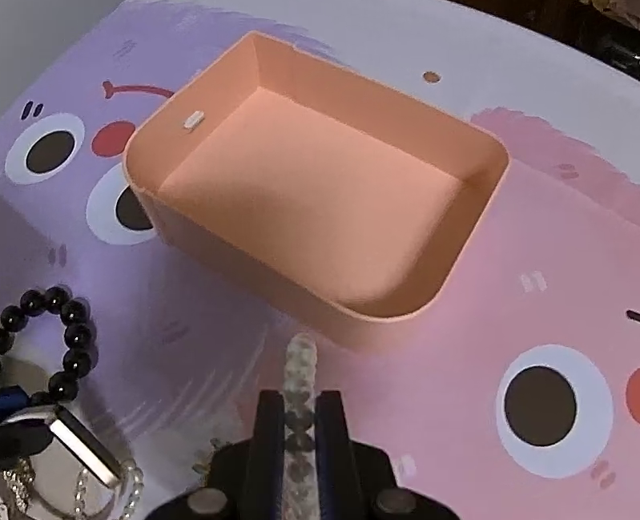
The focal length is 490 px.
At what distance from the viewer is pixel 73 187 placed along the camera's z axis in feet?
0.946

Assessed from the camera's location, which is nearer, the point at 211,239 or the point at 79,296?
the point at 211,239

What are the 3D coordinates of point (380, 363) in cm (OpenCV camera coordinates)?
(2.9, 4.9, 23.1)

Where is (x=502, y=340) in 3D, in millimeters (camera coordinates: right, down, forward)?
(93, 41, 236)

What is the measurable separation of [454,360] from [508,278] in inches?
2.25

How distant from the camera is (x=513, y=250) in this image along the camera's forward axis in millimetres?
261

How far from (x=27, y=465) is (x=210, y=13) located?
368mm

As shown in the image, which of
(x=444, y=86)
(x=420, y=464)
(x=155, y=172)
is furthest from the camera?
(x=444, y=86)

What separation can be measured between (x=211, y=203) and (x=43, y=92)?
20.5 cm

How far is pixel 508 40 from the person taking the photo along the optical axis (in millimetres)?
354

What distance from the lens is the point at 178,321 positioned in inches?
9.56

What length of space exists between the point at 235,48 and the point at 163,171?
3.42 inches

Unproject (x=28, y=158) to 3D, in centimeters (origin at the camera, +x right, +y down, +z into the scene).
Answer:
(-20.9, -7.6, 30.4)

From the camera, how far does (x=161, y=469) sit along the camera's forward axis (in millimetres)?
206

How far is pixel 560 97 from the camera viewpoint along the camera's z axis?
0.323 meters

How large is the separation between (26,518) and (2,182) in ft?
0.752

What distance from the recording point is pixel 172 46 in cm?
35.6

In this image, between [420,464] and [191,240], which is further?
[191,240]

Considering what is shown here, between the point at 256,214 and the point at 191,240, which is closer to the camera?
the point at 191,240

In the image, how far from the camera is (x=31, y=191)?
28.8 centimetres

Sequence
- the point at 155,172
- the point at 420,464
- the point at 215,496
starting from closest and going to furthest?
the point at 215,496, the point at 420,464, the point at 155,172

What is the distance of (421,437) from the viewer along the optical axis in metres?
0.213

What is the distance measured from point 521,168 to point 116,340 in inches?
10.21
